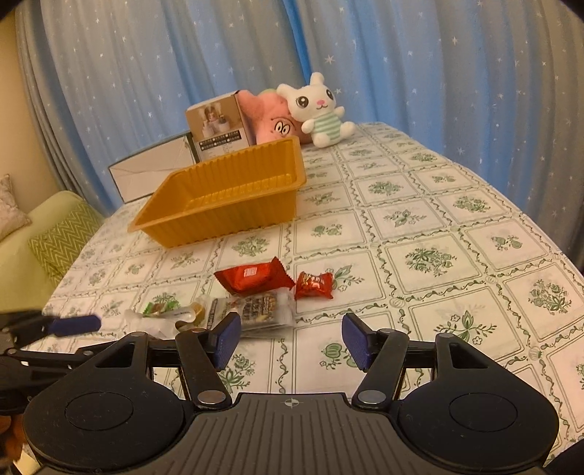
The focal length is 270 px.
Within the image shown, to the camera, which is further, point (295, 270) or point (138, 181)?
point (138, 181)

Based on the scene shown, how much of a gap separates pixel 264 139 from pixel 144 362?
2.035 ft

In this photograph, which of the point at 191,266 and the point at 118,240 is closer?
the point at 191,266

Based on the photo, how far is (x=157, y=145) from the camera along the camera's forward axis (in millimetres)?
603

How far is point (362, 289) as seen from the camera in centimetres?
24.8

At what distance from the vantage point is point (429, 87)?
2.174 ft

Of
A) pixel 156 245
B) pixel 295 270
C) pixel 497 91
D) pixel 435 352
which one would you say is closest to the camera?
pixel 435 352

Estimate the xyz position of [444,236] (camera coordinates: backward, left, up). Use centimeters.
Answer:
(-27.4, -17.4, 1.8)

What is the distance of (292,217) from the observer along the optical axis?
0.381 metres

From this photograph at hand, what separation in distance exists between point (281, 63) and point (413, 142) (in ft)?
1.510

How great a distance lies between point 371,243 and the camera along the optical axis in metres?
0.300

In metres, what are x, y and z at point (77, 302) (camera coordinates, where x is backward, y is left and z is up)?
(-0.352, 0.362, -0.084)

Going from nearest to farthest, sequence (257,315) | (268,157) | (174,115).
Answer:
(257,315)
(268,157)
(174,115)

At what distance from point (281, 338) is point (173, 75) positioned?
103.0 cm

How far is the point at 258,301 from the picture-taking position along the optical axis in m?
0.239

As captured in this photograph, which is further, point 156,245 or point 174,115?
point 174,115

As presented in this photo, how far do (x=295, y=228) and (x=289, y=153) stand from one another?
189 mm

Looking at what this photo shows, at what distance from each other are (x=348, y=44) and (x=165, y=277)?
29.84 inches

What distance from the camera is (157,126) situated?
3.058 ft

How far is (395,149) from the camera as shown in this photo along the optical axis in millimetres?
502

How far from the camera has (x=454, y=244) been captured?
260mm

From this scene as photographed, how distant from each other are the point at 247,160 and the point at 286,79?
40.5 centimetres

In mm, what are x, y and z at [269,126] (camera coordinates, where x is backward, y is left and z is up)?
(-606, 52, 301)
